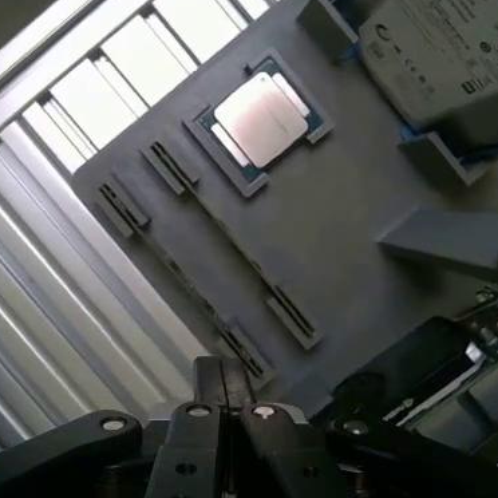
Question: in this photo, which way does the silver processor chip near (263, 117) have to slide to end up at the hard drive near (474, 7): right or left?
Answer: Right

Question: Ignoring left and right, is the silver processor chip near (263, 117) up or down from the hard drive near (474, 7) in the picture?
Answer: Down

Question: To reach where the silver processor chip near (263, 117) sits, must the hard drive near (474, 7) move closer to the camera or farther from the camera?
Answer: Farther

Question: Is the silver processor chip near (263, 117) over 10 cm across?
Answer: No

